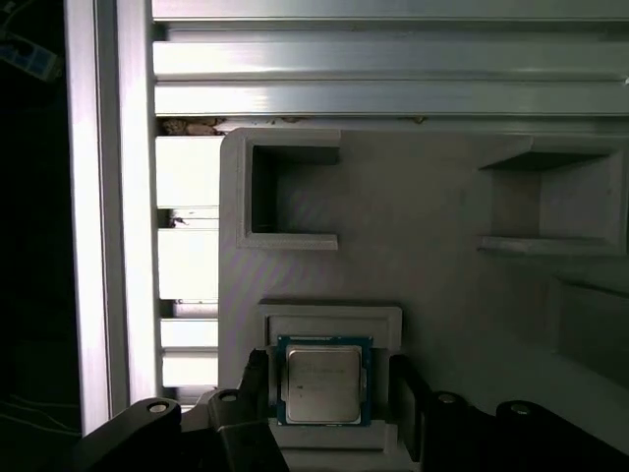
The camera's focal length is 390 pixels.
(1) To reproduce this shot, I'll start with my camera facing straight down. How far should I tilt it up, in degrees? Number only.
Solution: 3
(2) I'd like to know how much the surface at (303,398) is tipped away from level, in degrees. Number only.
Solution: 6
